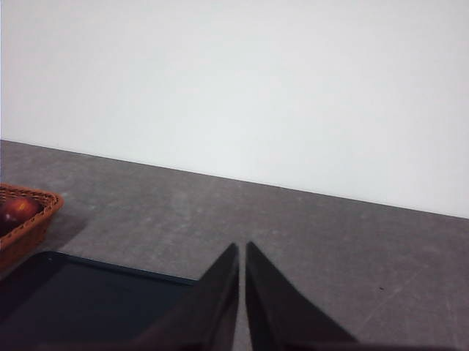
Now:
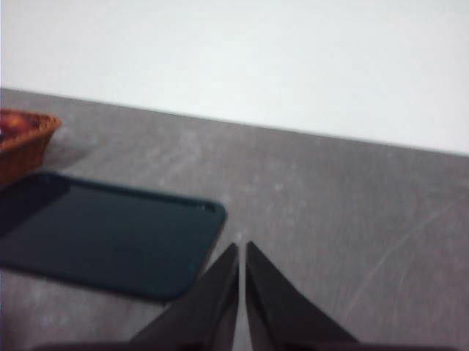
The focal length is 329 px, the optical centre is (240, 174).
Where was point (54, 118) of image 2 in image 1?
[56, 197]
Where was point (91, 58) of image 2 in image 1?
[89, 116]
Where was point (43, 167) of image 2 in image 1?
[46, 243]
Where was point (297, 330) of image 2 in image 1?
on the gripper
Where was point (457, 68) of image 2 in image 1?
[425, 138]
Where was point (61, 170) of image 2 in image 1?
[62, 246]
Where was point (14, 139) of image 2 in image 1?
[21, 225]
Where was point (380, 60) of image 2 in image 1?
[355, 129]
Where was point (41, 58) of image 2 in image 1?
[41, 114]
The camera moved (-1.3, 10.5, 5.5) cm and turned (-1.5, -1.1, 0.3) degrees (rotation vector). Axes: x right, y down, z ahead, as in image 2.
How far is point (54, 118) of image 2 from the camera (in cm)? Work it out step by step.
In image 1: (56, 197)
Lens distortion: small
Corrected for the turn = (56, 197) rotated by (1.5, 1.1, -0.3) degrees = (65, 189)
Shift in y = 189 - 118 = 71 px
Pixels from centre = 189 - 174 = 15 px
Depth = (focal length * move down - pixels from centre * move ahead) / shift = (329 * 10.5 - 15 * 5.5) / 71 = (3454.5 - 82.5) / 71 = 3372 / 71 = 47.5 cm
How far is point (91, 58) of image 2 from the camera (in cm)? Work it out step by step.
In image 1: (89, 116)
Lens distortion: small
Corrected for the turn = (89, 116) rotated by (1.5, 1.1, -0.3) degrees = (96, 108)
Shift in y = 108 - 58 = 50 px
Pixels from centre = 108 - 174 = -66 px
Depth = (focal length * move down - pixels from centre * move ahead) / shift = (329 * 10.5 - (-66) * 5.5) / 50 = (3454.5 - (-363)) / 50 = 3817.5 / 50 = 76.3 cm
